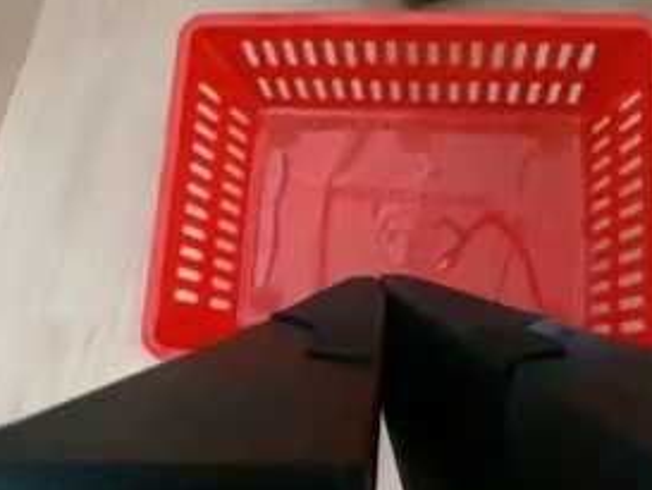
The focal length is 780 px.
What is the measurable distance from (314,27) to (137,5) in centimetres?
10.8

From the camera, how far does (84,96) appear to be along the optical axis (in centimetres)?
31.0

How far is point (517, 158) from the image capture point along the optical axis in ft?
0.92

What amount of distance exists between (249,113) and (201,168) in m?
0.04

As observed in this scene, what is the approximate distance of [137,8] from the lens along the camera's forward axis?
1.026ft

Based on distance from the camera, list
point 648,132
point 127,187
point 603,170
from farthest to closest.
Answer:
point 127,187 → point 603,170 → point 648,132

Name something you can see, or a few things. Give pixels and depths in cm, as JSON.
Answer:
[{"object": "red basket", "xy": [419, 182], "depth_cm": 28.3}]

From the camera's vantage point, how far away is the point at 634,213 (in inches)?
9.42

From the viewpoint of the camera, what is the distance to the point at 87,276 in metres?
0.30

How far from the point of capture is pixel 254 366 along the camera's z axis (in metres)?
0.07

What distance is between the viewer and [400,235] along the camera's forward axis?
28.2cm

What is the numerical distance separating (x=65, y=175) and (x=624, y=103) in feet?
0.68

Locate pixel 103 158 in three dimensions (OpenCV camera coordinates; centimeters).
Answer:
(-8.9, -3.4, 30.4)

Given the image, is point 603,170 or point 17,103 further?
point 17,103

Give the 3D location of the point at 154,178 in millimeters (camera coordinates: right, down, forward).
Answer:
(-68, -26, 299)

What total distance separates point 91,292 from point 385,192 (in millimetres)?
118

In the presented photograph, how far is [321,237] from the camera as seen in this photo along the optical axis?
0.29 m

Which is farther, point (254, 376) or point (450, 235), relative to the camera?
point (450, 235)
